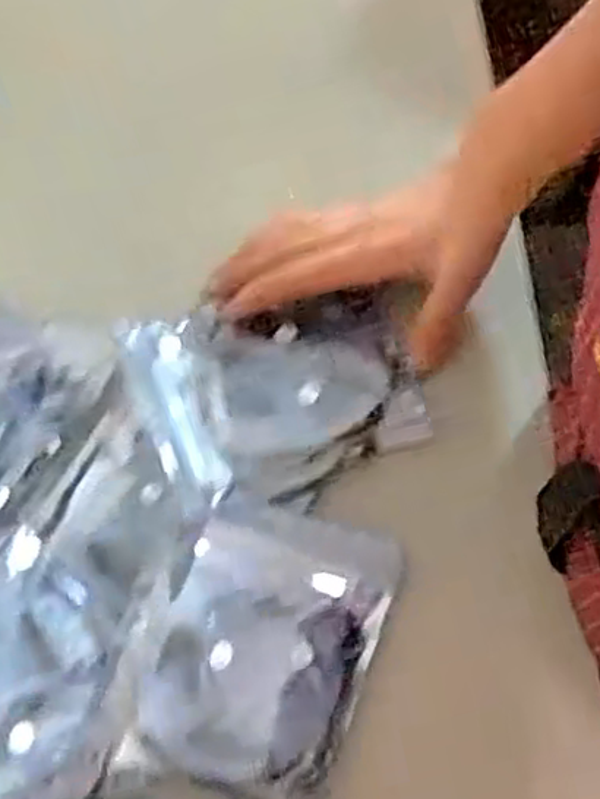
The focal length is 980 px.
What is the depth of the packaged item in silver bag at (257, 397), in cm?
53.9
